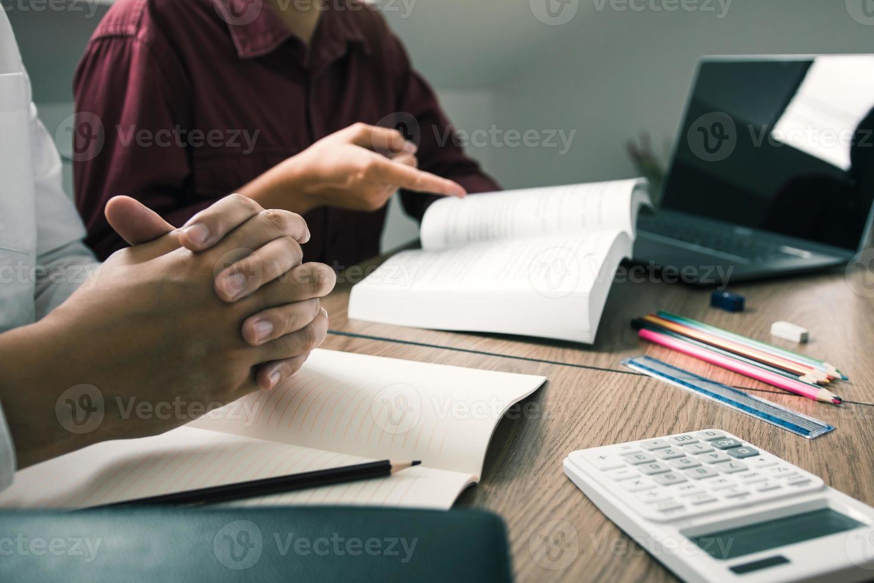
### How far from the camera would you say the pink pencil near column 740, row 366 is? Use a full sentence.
In camera coordinates, the pink pencil near column 740, row 366 has a depth of 54.5 cm.

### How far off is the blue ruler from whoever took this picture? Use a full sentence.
In camera coordinates, the blue ruler has a depth of 50.8 cm.

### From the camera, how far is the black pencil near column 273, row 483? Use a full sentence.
The black pencil near column 273, row 483 lies at roughly 40.3 cm from the camera.

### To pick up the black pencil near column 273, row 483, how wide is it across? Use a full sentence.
The true width of the black pencil near column 273, row 483 is 0.6 cm.

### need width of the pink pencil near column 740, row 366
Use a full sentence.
The estimated width of the pink pencil near column 740, row 366 is 0.7 cm.

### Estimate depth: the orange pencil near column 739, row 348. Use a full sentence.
From the viewpoint of this photo, the orange pencil near column 739, row 348 is 56.5 cm away.

